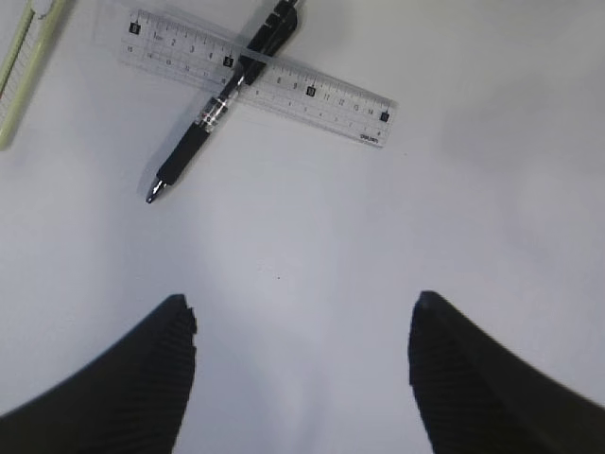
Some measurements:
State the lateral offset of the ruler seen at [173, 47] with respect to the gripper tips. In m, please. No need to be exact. left 0.06 metres
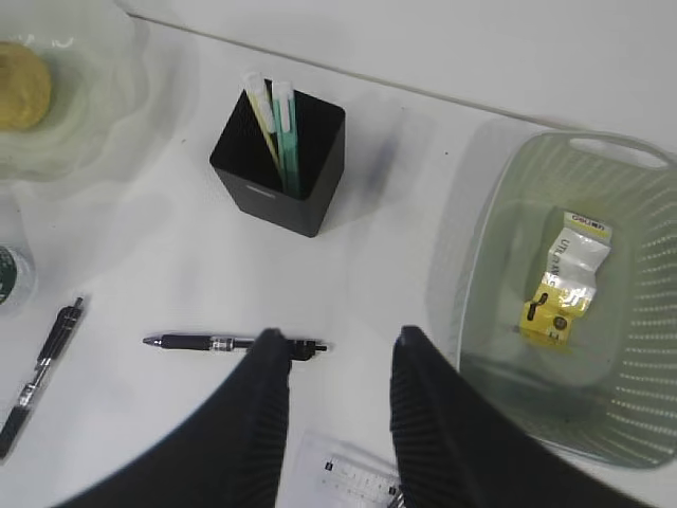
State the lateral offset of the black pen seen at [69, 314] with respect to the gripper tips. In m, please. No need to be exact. left 0.21 metres
